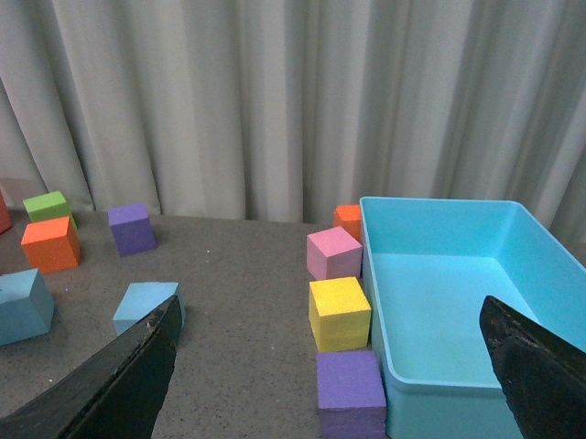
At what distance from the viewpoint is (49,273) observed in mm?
568

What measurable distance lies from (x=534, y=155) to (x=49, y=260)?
2.670 feet

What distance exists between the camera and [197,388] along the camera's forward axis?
396 millimetres

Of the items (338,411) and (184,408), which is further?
(184,408)

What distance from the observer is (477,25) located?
0.530 m

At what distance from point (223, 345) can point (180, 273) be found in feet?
0.555

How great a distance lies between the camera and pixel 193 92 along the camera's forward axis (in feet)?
1.913

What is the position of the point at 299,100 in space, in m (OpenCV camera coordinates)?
(0.011, -0.204, 0.598)

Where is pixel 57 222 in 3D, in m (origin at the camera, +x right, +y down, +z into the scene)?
(-0.381, -0.002, 0.583)

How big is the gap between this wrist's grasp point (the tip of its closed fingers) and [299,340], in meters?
0.372

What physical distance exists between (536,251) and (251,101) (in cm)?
49.1

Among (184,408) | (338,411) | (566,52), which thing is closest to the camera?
(338,411)

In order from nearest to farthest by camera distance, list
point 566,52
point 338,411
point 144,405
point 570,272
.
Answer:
point 144,405, point 338,411, point 570,272, point 566,52

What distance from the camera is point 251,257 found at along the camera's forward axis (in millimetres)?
605

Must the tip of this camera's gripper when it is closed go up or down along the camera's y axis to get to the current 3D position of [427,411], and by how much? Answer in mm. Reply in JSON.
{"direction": "down", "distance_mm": 135}

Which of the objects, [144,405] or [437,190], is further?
[437,190]

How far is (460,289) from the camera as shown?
0.530m

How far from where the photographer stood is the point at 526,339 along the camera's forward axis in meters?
0.081

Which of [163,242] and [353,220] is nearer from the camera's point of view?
[353,220]

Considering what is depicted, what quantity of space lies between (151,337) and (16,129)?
764 mm

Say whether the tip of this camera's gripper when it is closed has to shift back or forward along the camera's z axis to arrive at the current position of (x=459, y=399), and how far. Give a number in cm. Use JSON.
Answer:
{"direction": "forward", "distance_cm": 19.0}

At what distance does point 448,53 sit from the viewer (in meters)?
0.536

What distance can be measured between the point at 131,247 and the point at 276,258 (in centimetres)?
24.4

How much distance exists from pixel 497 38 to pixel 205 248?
572 mm

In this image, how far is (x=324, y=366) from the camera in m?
0.349

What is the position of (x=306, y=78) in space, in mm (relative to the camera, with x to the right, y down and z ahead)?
(21, -241, 601)

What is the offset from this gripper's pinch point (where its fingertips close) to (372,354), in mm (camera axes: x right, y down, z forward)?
(69, 105, 256)
